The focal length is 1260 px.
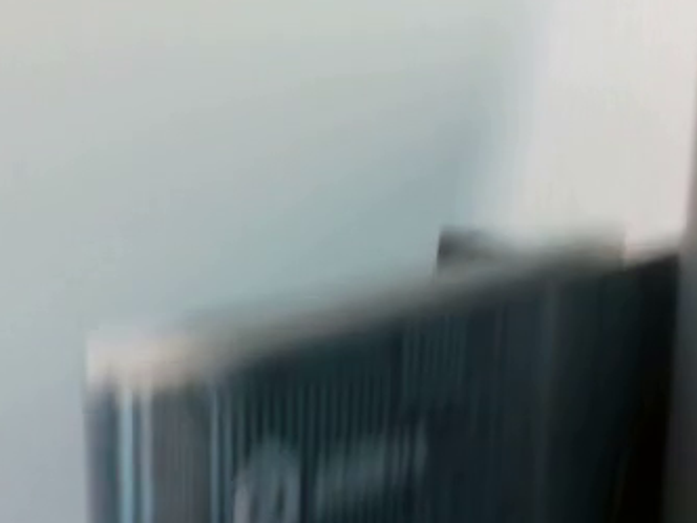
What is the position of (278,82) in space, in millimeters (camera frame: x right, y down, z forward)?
(-22, -57, 403)

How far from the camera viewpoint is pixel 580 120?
418mm

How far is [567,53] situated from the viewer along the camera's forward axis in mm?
413

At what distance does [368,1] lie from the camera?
0.40m

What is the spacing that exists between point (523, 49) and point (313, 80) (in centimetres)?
6.8

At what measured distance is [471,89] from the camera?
41.1 cm

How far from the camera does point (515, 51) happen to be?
410mm

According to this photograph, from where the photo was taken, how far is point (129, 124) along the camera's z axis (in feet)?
1.31

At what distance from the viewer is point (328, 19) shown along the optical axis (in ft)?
1.31

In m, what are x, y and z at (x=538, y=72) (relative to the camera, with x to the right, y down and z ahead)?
(0.061, -0.061, 0.413)

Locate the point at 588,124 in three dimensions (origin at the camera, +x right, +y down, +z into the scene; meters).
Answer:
(0.078, -0.045, 0.419)

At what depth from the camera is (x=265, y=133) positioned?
406 mm

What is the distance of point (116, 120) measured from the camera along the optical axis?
0.40 metres
